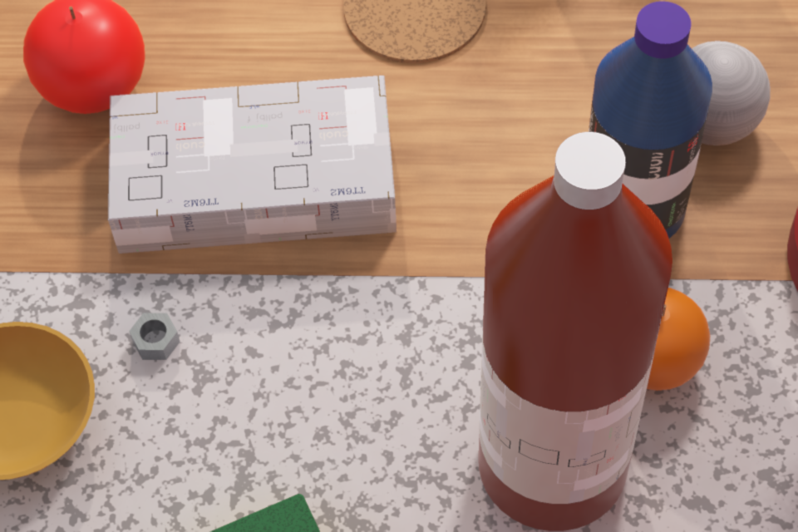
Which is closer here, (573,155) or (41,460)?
(573,155)

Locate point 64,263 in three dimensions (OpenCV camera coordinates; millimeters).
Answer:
(-212, -1, 1078)

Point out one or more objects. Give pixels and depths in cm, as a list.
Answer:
- nut [149, 326]: 104.6 cm

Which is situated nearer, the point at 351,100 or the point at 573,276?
the point at 573,276

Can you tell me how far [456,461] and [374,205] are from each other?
169mm

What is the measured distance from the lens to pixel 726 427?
3.306 feet

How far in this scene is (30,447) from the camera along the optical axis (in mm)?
1008

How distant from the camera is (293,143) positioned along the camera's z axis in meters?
1.072

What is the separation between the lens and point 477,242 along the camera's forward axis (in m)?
1.078

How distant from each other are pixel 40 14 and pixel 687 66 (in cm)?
42.4

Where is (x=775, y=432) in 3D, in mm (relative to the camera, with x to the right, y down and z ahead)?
(223, 99, 1005)

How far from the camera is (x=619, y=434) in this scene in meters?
0.888

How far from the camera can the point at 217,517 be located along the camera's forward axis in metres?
0.986

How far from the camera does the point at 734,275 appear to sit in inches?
41.76

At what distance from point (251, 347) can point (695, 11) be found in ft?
1.288

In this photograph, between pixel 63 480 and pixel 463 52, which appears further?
pixel 463 52

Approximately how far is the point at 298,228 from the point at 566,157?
36.3 cm

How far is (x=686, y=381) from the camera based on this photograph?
3.272 ft
